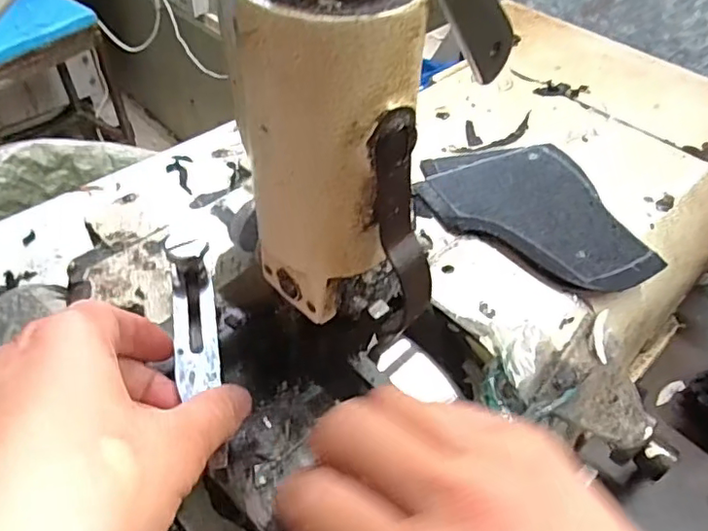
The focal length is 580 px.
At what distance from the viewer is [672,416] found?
1.336 feet

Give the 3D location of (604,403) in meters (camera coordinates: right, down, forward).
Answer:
(0.124, 0.068, 0.287)

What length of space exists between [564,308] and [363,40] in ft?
0.661

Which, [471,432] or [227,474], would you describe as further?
[227,474]

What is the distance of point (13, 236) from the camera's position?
48.9 cm

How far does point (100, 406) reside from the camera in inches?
6.32

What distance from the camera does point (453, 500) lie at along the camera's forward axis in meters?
0.144

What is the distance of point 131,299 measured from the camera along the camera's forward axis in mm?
281

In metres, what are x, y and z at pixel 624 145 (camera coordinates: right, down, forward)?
(0.178, -0.079, 0.381)

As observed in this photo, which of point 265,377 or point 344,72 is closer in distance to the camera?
point 344,72

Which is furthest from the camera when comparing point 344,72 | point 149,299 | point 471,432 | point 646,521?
point 646,521

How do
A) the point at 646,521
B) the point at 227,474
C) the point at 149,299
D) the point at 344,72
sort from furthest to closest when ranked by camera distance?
1. the point at 646,521
2. the point at 149,299
3. the point at 227,474
4. the point at 344,72

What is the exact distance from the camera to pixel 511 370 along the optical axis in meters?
0.268

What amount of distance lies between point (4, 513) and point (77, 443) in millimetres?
21

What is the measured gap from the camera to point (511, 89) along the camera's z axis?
424 mm

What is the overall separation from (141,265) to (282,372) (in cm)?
9.7

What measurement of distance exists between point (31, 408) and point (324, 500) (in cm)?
8.1

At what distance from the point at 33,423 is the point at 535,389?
0.672 feet

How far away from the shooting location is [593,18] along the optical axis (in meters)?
0.591

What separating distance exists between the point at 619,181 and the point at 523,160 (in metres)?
0.061

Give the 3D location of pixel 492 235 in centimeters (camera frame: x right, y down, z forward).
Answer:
(7.5, -1.6, 31.3)

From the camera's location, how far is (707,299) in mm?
466

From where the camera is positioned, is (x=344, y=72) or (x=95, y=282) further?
(x=95, y=282)
